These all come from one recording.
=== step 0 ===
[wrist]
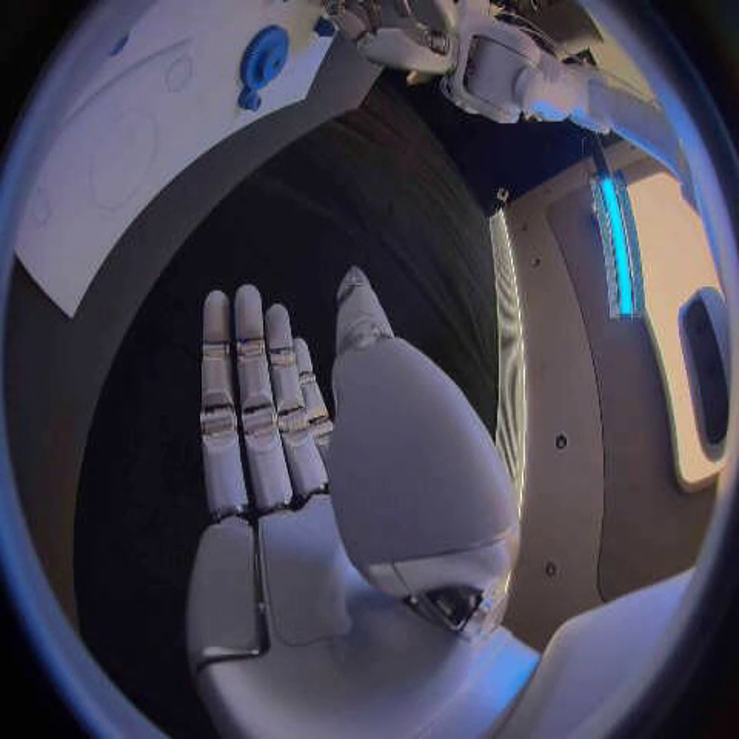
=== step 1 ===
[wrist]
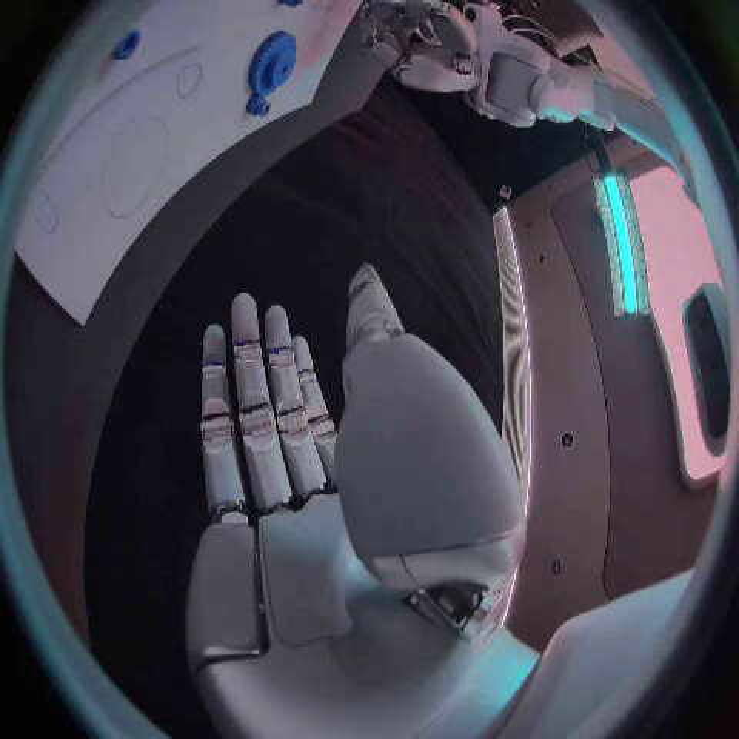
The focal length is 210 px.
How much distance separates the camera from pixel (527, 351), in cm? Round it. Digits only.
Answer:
136
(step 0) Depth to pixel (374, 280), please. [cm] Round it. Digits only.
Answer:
65
